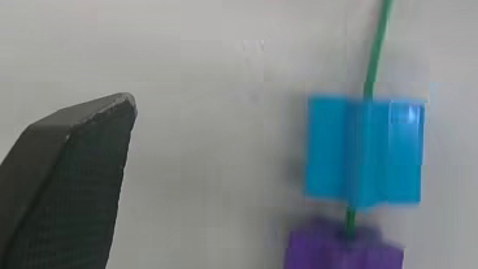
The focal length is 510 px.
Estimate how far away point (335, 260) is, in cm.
12.7
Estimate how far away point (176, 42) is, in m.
0.164
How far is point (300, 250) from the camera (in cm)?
13.4
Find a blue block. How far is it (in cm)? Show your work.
Position in the image: (363, 142)
Endpoints: (309, 150), (421, 156)
Span in pixels = sqrt((421 - 309)**2 + (156 - 150)**2) = 112 px
Real span ~ 2.9 cm
Depth = focal length * real span / span in pixels = 510 * 2.9 / 112 = 13.2 cm
